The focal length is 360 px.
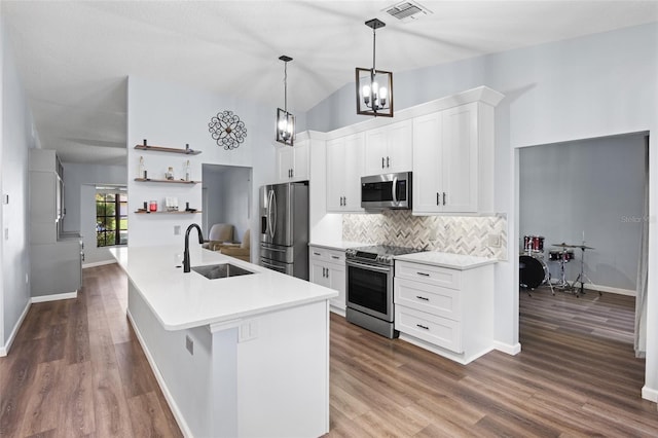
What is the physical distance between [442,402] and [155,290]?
208 cm

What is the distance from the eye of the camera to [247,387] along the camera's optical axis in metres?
1.84

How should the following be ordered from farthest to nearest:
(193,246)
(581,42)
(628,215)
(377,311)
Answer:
(628,215)
(193,246)
(377,311)
(581,42)

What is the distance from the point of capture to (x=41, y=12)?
3170 mm

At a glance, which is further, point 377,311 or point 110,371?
point 377,311

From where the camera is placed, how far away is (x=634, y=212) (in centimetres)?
551

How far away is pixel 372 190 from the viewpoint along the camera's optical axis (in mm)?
4293

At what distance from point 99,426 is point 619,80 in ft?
14.5

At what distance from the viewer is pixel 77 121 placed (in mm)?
5809

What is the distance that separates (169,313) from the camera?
1643mm

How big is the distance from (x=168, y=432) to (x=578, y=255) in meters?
6.57

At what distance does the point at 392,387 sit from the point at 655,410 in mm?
1762

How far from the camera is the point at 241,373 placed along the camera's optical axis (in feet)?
5.98

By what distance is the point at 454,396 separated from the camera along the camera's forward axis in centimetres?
266

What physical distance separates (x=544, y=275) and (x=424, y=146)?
11.5 ft

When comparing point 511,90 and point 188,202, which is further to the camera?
point 188,202

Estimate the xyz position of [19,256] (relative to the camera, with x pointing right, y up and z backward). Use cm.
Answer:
(-354, -43, -411)

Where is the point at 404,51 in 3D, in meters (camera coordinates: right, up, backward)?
(0.82, 1.80, -3.89)

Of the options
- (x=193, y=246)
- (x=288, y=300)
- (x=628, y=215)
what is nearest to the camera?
(x=288, y=300)

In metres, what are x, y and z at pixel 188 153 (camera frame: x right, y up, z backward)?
(-1.87, 0.87, -4.80)

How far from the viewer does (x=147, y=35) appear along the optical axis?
3.64 meters

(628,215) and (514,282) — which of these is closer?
(514,282)

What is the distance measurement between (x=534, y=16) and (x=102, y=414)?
4282 millimetres
